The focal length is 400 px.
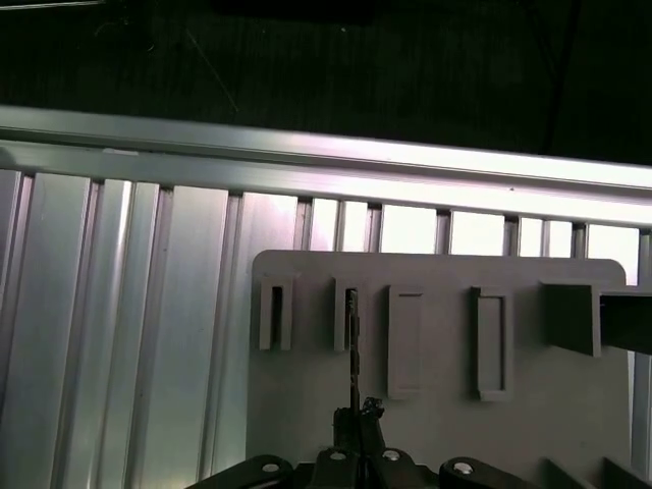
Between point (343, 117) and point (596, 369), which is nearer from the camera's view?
point (596, 369)

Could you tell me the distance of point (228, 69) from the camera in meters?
1.051

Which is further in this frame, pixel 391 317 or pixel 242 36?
pixel 242 36

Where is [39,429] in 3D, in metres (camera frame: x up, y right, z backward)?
(-0.098, -0.155, -0.215)

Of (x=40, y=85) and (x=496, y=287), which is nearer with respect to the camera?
(x=496, y=287)

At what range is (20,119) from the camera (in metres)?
0.224

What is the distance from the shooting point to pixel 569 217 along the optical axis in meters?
0.230

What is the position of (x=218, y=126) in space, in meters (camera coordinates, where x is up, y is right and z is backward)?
(0.069, -0.061, -0.226)

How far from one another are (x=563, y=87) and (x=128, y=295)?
1.214 metres

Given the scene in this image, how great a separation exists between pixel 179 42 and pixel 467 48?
2.497 ft

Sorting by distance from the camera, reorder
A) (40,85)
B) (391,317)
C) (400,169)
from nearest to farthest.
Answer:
(391,317) < (400,169) < (40,85)

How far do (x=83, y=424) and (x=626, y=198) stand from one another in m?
0.332

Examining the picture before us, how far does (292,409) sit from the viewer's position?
0.700ft

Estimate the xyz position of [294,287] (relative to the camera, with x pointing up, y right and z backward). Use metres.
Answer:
(-0.020, -0.016, -0.213)

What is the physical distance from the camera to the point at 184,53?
41.43 inches

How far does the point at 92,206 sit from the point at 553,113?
110.1 cm

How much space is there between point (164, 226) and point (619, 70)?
1.311 metres

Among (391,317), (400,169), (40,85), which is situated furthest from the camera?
(40,85)

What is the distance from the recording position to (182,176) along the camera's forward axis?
8.89 inches

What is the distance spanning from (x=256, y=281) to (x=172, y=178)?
7.5 centimetres

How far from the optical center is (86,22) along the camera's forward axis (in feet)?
3.447

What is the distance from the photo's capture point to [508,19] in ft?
3.517

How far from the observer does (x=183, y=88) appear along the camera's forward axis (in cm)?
104.7
